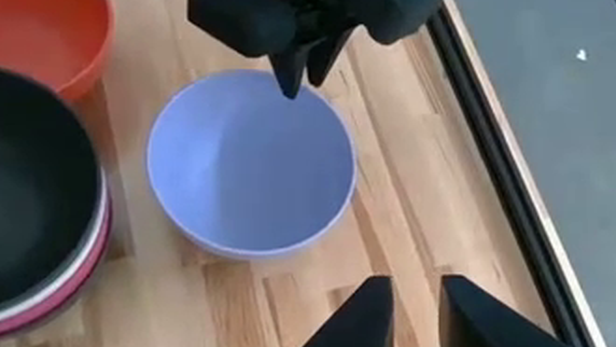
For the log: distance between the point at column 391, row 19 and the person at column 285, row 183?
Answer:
I can't answer that: there isn't a person in the photo.
